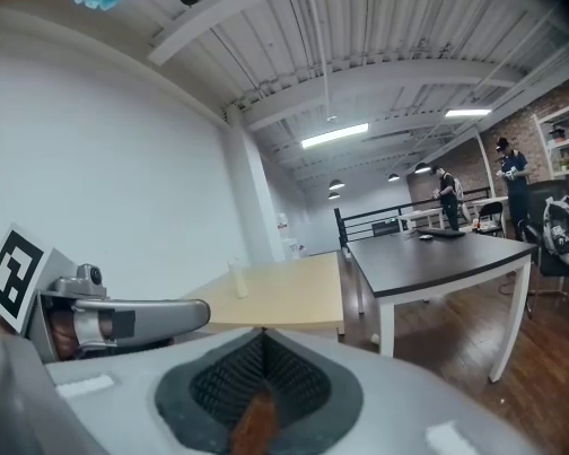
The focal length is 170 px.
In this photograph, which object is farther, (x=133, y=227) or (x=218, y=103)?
(x=218, y=103)

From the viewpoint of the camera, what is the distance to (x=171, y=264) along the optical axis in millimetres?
964

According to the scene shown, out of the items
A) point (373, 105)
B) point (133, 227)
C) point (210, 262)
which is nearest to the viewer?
point (133, 227)

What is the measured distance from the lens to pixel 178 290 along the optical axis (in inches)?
37.54

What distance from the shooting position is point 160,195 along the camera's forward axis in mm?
1009

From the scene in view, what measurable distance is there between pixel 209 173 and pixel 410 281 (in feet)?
5.742

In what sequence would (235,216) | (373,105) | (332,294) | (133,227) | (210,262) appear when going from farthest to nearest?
1. (373,105)
2. (235,216)
3. (210,262)
4. (133,227)
5. (332,294)

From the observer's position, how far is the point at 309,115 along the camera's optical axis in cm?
281.2

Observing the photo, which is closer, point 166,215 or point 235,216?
point 166,215

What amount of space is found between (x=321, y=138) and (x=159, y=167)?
2388 mm

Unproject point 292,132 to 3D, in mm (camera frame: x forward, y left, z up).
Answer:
(3270, -199, 1899)

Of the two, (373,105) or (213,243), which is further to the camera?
(373,105)

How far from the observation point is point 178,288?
96.2cm

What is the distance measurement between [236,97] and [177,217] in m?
1.868

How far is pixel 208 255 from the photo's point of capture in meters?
1.314

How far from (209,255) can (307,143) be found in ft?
7.766

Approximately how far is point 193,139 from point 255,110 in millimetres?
1138

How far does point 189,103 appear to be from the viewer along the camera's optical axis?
139.7 cm

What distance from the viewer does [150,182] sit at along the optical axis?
37.34 inches

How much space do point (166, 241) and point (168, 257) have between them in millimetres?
117

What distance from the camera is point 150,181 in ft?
3.118

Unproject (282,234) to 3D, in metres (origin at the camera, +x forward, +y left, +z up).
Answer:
(2.633, 0.024, -0.103)

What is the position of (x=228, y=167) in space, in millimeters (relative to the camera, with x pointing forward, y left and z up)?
(1972, 662, 740)
